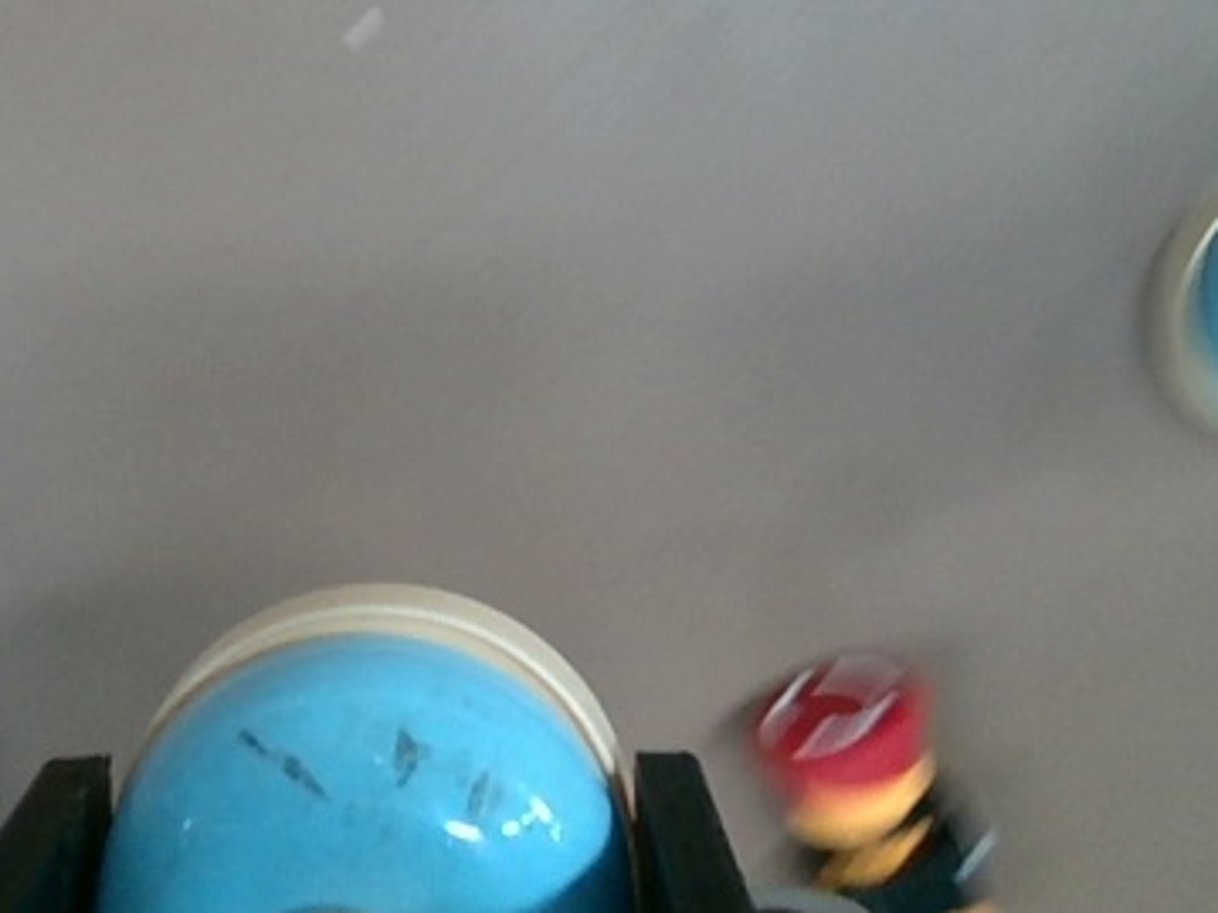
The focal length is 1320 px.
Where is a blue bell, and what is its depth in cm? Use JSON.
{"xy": [368, 873], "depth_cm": 12.4}
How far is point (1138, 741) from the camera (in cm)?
31.7
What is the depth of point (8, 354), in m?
0.302
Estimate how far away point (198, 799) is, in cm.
13.0
